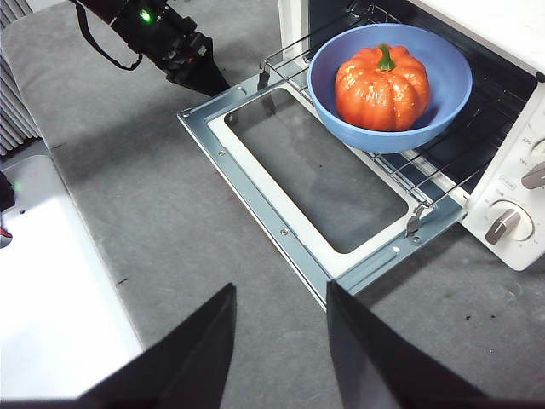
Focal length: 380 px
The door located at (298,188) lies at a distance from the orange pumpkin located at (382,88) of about 15.8 cm.
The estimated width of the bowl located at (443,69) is 13.3 cm.
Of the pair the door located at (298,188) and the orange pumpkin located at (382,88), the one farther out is the door.
